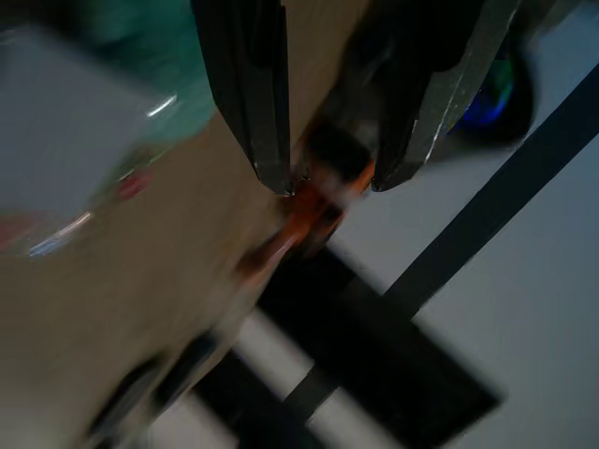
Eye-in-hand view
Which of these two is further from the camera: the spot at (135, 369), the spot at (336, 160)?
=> spot at (135, 369)
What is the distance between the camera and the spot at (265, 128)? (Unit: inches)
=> 3.1
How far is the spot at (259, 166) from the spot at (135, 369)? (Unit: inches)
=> 21.5
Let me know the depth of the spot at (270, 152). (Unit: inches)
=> 3.4
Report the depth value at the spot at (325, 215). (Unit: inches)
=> 20.4
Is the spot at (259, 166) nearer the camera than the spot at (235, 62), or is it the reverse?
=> spot at (235, 62)
